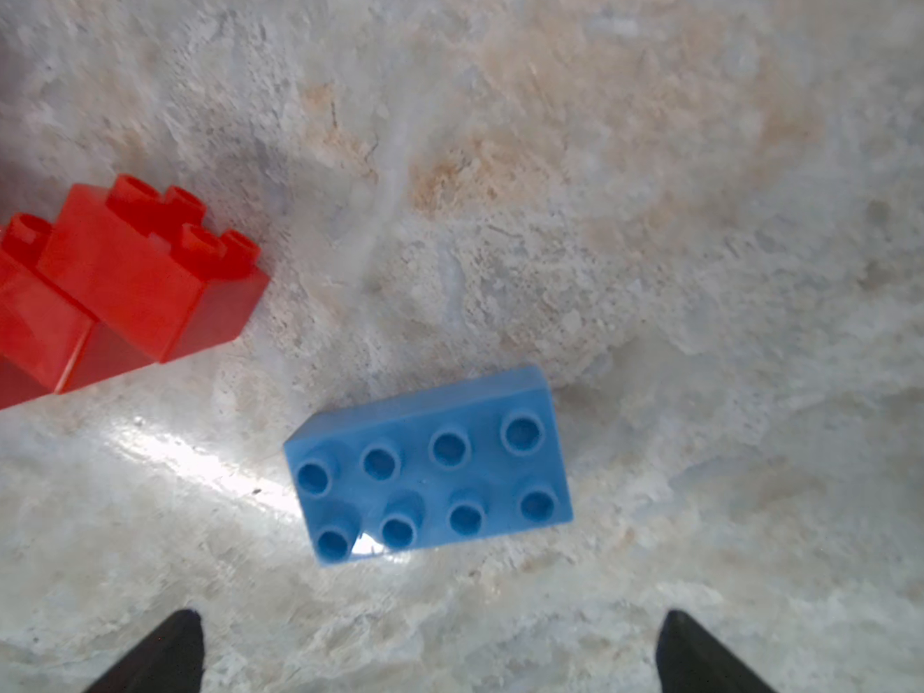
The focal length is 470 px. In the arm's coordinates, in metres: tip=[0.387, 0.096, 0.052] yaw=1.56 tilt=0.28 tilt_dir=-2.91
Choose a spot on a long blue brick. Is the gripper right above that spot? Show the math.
Long blue brick: at (428, 466)
Where the gripper would land: (453, 530)
Gap right in the picture ≈ -0.004 m
Gap up in the picture ≈ 0.026 m
Picture right, in the arm's axes = (cos(yaw), sin(yaw)) = (cos(1.56), sin(1.56)) = (0.011, 1.000)
Picture up, in the arm's axes = (-sin(yaw), cos(yaw)) = (-1.000, 0.011)
Move = gap right · picture right + gap up · picture up = -0.004 · (0.011, 1.000) + 0.026 · (-1.000, 0.011) = (-0.026, -0.004) m
Target = tip + move = (0.387, 0.096) + (-0.026, -0.004) = (0.361, 0.092) m
Length of the move = √((-0.026)² + (-0.004)²) = 0.026 m
Lined up (within 0.02 m)? 0.026 ≥ 0.02, so no
